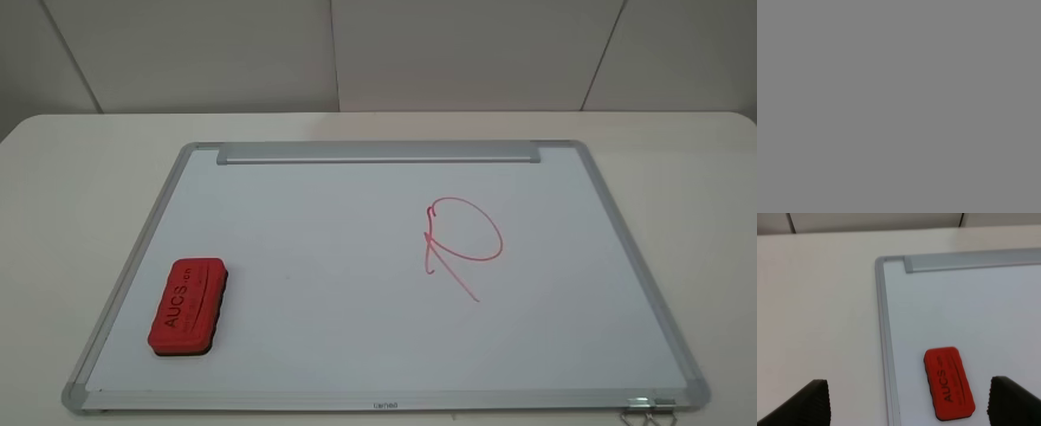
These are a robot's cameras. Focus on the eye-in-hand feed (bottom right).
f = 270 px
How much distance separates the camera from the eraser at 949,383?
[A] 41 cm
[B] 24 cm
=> A
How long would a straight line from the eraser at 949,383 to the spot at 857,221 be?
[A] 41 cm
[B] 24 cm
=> A
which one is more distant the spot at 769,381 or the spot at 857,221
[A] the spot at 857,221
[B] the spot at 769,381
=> A
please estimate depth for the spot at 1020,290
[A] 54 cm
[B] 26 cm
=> A
